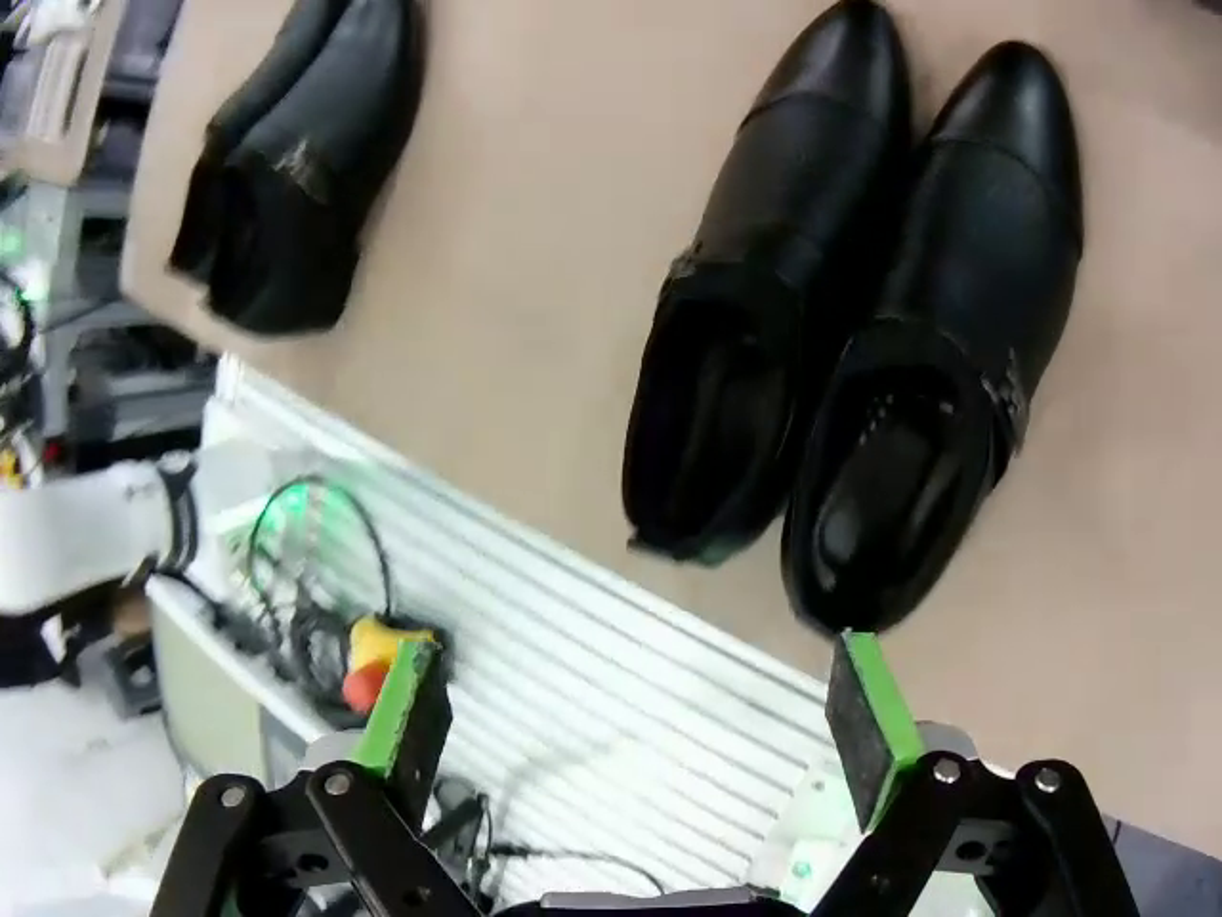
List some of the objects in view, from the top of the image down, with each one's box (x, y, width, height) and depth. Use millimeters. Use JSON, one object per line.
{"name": "black leather shoe", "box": [622, 0, 289, 564], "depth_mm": 242}
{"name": "black leather shoe", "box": [170, 0, 179, 283], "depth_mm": 395}
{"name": "black leather shoe", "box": [783, 42, 300, 590], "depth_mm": 225}

